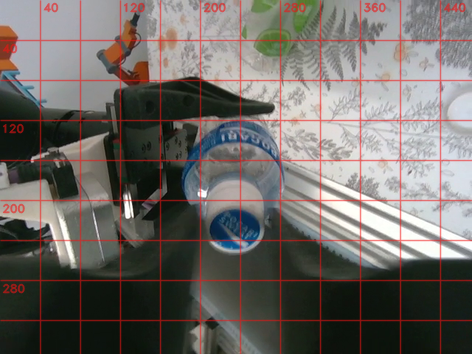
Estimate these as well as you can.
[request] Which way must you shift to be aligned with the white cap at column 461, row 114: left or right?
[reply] right
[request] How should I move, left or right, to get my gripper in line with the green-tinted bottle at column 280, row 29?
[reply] right
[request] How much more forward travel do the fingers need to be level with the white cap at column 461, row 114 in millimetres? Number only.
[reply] 138
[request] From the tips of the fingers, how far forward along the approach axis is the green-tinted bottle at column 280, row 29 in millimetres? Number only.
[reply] 263
